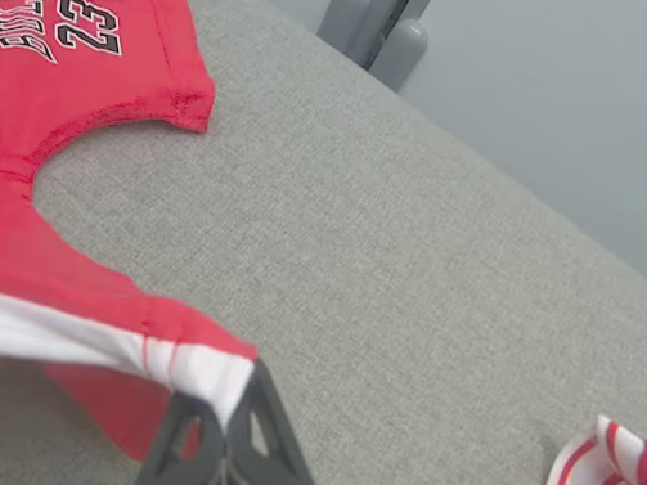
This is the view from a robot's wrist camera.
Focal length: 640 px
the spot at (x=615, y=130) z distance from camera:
656 mm
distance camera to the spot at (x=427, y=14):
685 mm
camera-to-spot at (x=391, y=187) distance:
340 mm
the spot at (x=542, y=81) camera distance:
665 mm
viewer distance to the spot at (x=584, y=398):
306 mm
